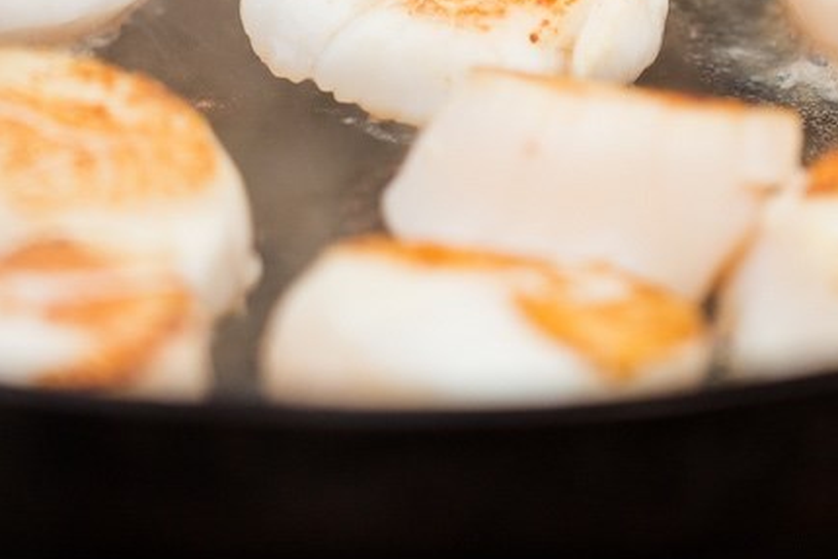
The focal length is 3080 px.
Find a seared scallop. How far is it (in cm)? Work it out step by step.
Location: (474, 332)
Opposite edges: (267, 324), (708, 335)
Size in pixels = √((708 - 267)² + (335 - 324)²) = 441 px
True size ≈ 4.1 cm
Distance from the camera = focal length · true size / size in pixels = 3080 · 4.1 / 441 = 28.6 cm
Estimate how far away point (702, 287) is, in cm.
31.1
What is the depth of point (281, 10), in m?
0.346
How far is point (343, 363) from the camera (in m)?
0.284
